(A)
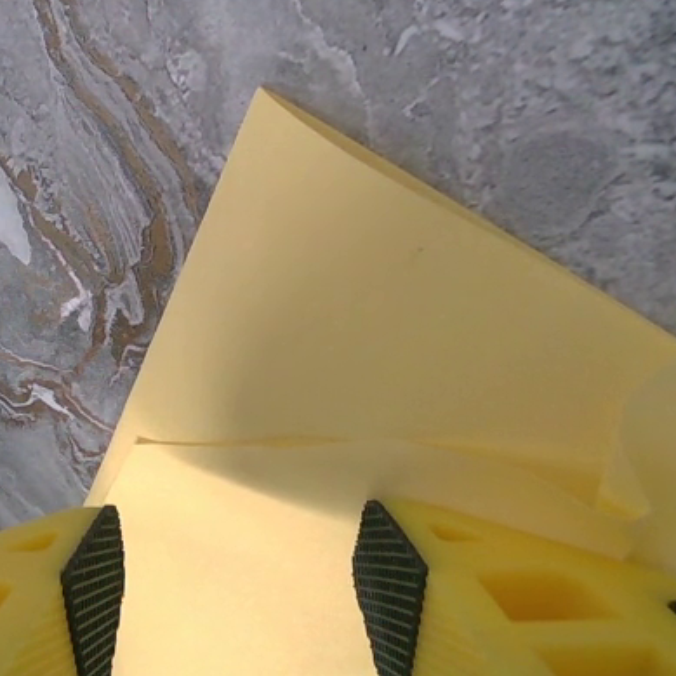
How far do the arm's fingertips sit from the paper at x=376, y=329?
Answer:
0.034m
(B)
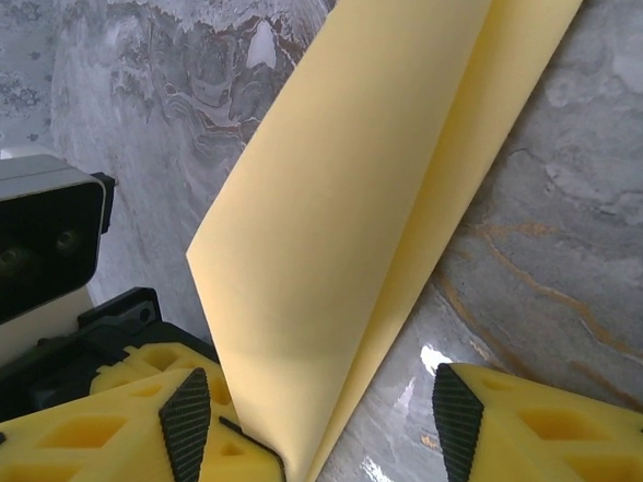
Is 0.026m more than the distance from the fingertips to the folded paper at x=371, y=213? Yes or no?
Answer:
No
